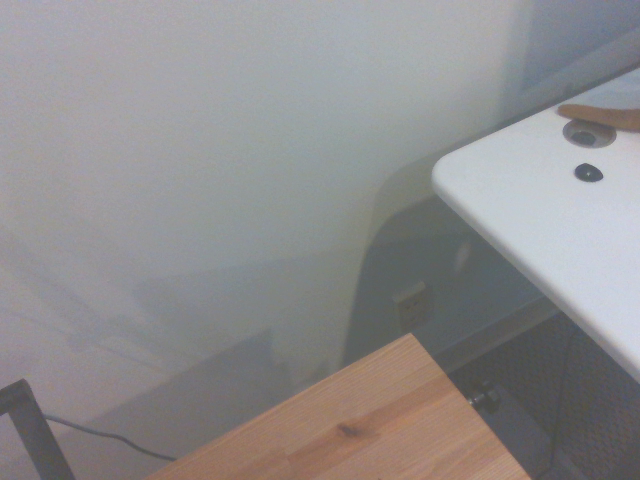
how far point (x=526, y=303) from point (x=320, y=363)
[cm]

Approx. 53.4 centimetres

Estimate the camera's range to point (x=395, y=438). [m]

Approx. 0.570 metres

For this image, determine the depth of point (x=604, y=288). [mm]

Approx. 618 millimetres

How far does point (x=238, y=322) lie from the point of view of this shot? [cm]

Approx. 93.2 centimetres

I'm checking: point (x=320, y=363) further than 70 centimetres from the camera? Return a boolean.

True

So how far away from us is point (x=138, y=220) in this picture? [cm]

Approx. 71.8 centimetres

